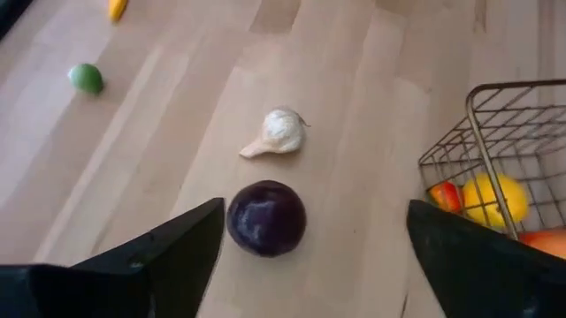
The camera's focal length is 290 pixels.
<question>Is point [138, 88] less than 50 cm from the camera?
a: No
b: Yes</question>
<answer>b</answer>
<question>What's the camera's distance to point [350, 194]?
a: 29.6 cm
b: 49.5 cm</question>
<answer>a</answer>
<question>Compare the depth of point [343, 73] and point [258, 265]. Which is farther?
a: point [258, 265]
b: point [343, 73]</question>
<answer>b</answer>
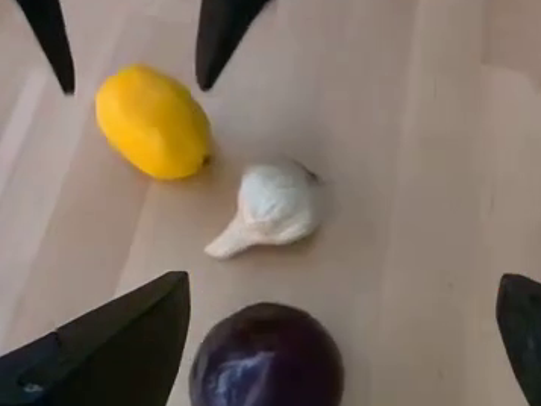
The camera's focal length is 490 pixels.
<question>Is point [390, 282] less than 40 cm from the camera?
a: No
b: Yes</question>
<answer>b</answer>
<question>What's the camera's distance to point [426, 302]?
a: 51.3 cm
b: 26.0 cm</question>
<answer>b</answer>
<question>Compare the depth of point [97, 196] and point [461, 0]. Which is farther?
a: point [97, 196]
b: point [461, 0]</question>
<answer>b</answer>
